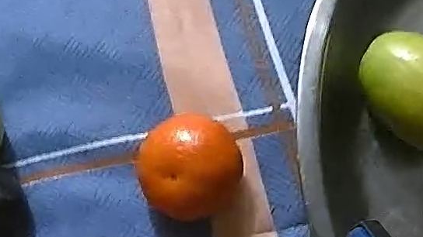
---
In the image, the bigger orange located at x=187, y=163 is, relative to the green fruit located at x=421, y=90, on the left.
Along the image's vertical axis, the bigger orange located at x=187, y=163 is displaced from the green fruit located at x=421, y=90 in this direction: down.
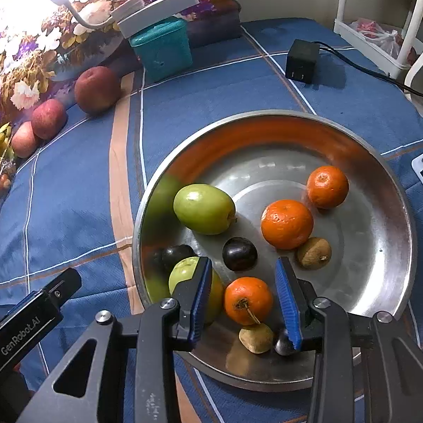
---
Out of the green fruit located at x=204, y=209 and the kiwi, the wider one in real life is the green fruit.
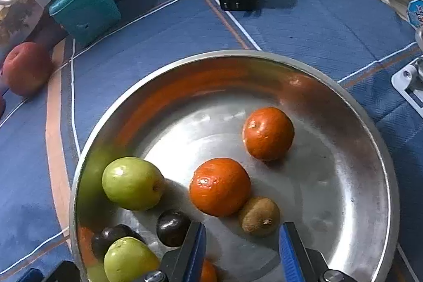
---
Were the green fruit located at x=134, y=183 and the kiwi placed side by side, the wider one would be the green fruit.
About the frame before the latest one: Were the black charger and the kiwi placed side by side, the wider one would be the black charger.
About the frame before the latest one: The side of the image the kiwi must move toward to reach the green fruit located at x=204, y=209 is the left.
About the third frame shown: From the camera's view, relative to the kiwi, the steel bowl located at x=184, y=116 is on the left.
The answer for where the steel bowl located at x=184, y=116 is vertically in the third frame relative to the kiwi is up.
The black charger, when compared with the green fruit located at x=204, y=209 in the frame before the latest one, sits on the right.
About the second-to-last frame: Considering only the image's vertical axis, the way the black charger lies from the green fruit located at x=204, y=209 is up.
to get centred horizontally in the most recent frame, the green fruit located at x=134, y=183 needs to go right.
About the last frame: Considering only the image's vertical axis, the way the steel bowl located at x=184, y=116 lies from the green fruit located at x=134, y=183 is up.
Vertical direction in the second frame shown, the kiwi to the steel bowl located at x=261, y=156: up.
